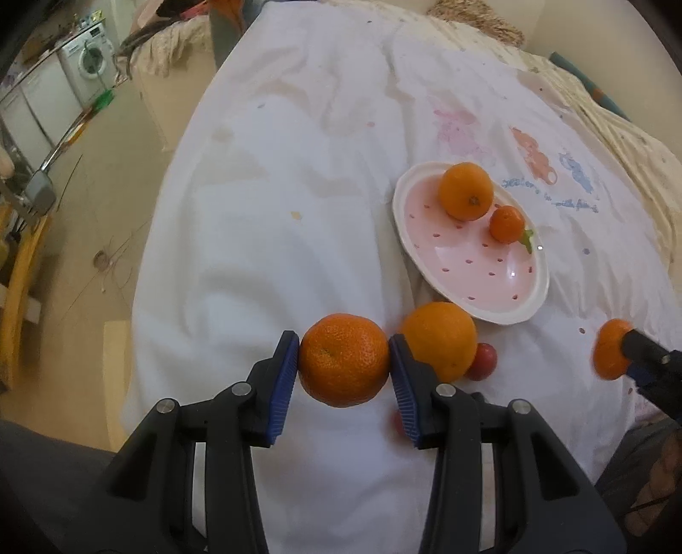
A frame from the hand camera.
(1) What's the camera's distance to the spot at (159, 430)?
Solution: That's 5.2 cm.
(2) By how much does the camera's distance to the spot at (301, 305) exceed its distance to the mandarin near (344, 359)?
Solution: 7.8 cm.
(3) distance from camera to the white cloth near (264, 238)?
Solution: I'd say 19.2 cm.
